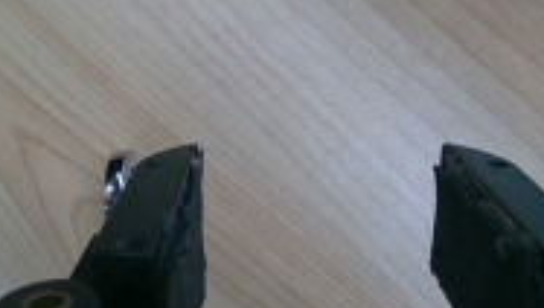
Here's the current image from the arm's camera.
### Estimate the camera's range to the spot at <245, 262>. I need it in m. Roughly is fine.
0.19 m

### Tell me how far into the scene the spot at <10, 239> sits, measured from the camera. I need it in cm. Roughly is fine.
19 cm

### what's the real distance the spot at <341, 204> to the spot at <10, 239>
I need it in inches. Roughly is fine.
4 in

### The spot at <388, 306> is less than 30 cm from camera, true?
Yes

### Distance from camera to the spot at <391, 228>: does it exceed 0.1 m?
Yes

